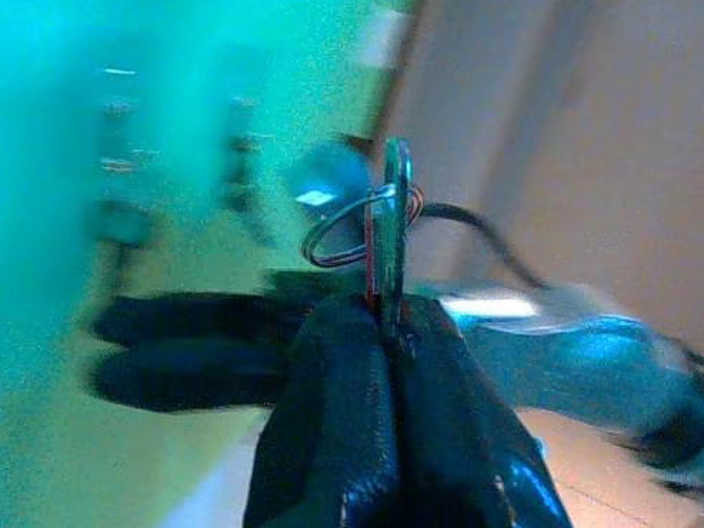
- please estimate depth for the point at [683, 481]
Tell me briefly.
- Maybe 30.3 cm.
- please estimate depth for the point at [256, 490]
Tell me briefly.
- Maybe 6.3 cm.
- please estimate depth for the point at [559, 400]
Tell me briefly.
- Maybe 26.5 cm.
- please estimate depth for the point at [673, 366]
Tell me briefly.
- Maybe 27.5 cm.
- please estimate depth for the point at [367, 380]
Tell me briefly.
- Maybe 7.0 cm.
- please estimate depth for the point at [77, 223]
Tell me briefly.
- Maybe 20.5 cm.
